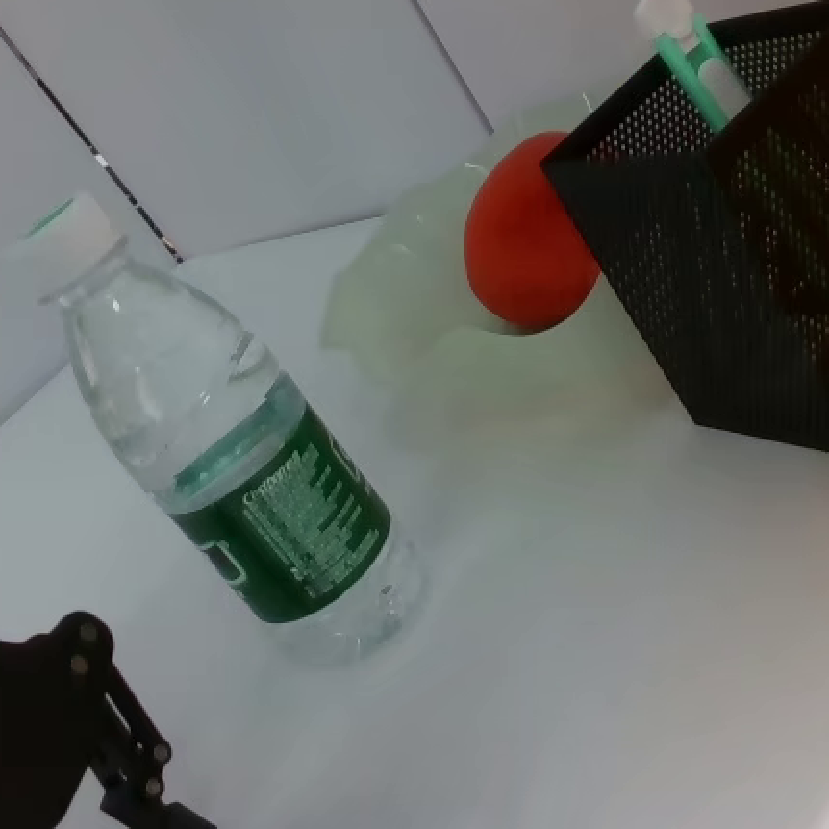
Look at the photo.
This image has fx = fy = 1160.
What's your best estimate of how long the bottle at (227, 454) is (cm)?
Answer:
17.7
